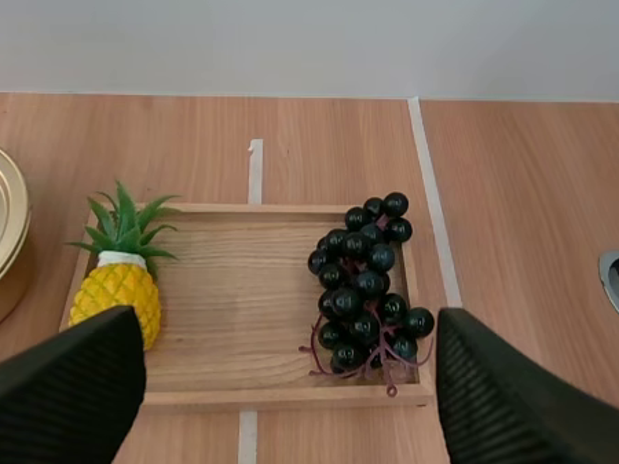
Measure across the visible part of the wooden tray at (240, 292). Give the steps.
Actual span ≈ 15.7 cm
Edges: (288, 407), (292, 207)
Span in the image = √((292 − 288)² + (407 − 207)²) = 200 px
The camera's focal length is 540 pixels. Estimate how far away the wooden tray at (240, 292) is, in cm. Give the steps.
Distance = focal length × actual span ÷ span in the image = 540 × 15.7 ÷ 200 = 42.4 cm
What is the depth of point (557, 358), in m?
0.416
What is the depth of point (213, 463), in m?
0.349
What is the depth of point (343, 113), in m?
0.546
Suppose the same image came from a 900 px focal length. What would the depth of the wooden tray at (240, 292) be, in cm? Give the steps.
Distance = focal length × actual span ÷ span in the image = 900 × 15.7 ÷ 200 = 70.7 cm
